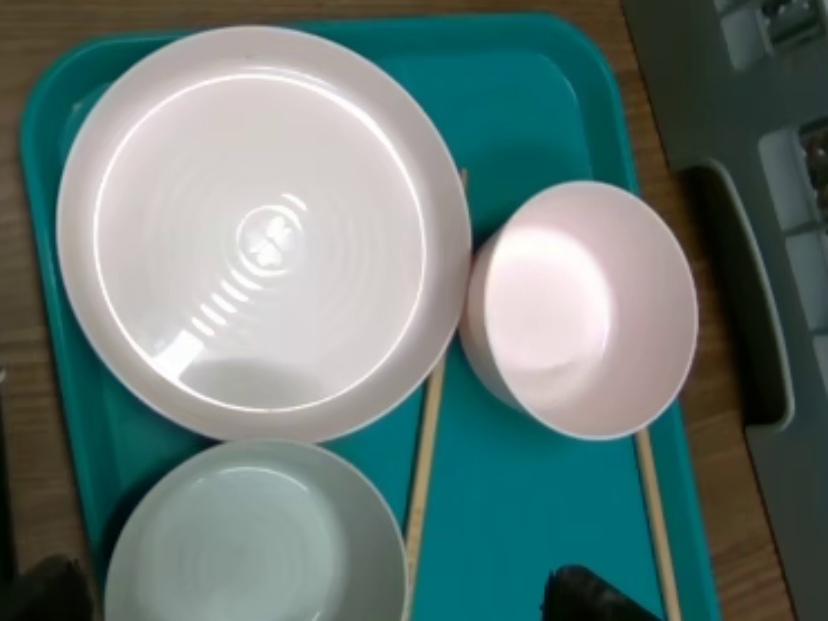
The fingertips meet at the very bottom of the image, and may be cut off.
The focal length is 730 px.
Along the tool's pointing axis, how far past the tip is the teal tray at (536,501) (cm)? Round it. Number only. 23
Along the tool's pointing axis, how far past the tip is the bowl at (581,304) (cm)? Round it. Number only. 28
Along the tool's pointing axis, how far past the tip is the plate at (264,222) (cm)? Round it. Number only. 25
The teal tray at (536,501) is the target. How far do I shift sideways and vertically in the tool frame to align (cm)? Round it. 11 to the right and 17 down
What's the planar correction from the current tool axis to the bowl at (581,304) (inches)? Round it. 5 to the right and 3 down
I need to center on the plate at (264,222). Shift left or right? left
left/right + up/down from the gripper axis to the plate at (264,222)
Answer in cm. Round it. 3 to the left and 3 down
